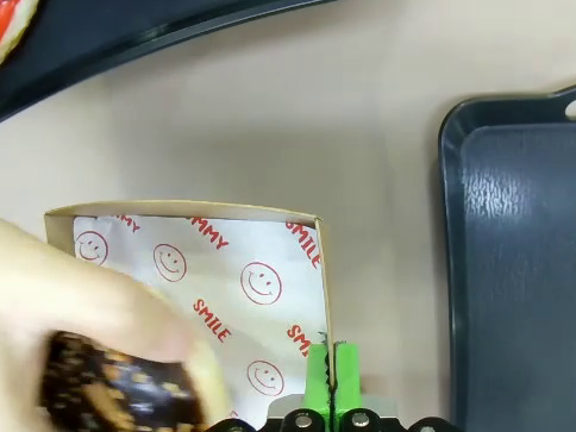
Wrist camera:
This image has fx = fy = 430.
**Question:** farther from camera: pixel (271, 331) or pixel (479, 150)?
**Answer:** pixel (479, 150)

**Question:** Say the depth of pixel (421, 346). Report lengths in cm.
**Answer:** 32.5cm

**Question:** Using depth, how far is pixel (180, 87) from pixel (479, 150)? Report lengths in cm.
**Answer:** 23.3cm

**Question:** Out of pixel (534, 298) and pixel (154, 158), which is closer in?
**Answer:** pixel (534, 298)

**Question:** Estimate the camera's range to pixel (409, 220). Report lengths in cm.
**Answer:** 31.0cm

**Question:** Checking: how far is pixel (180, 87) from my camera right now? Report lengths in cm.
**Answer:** 32.8cm

